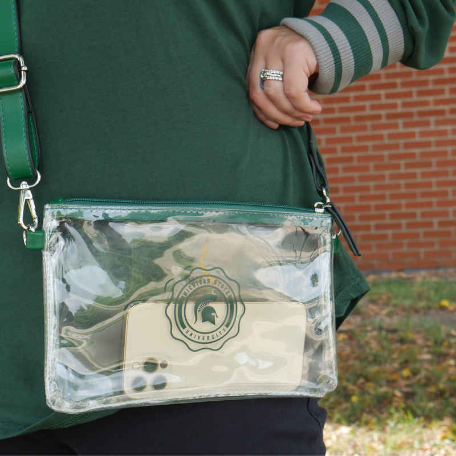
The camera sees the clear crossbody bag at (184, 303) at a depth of 23.5 inches.
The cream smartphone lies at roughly 23.7 inches from the camera.
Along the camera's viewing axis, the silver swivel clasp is 22.8 inches out.
